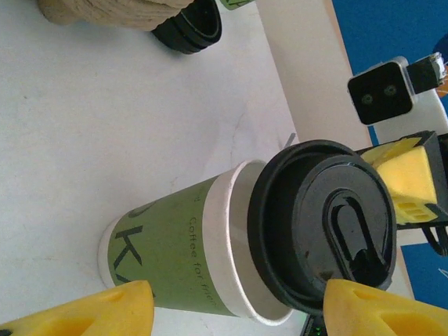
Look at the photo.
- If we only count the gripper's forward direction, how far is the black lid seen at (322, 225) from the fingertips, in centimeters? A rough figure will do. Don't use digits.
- Five centimetres.
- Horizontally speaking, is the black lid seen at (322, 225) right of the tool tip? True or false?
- True.
